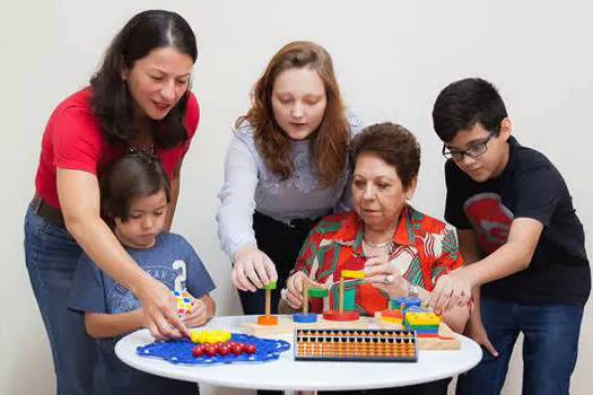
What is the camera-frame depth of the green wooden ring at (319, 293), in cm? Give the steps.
Edge pixels: (307, 292), (329, 293)
Physical span parallel to the image plane ≈ 4.4 cm
Span in the image = sqrt((329 - 307)^2 + (293 - 292)^2) = 22 px
Focal length ≈ 1430 px
Depth = focal length * physical span / span in the image = 1430 * 4.4 / 22 = 286.0 cm
